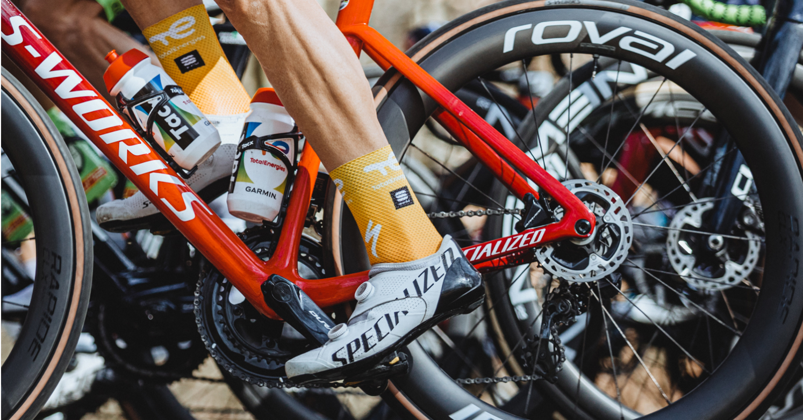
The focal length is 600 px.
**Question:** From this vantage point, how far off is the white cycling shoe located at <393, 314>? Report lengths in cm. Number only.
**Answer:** 74.3

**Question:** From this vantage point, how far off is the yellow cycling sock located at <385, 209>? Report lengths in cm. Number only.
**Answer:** 76.2

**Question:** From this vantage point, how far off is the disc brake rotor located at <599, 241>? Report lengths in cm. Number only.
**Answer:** 83.5

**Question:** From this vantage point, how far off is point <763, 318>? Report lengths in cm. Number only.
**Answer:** 82.5

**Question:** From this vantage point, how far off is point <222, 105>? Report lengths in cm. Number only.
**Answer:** 92.8

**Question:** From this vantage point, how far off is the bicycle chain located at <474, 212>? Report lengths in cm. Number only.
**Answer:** 91.7

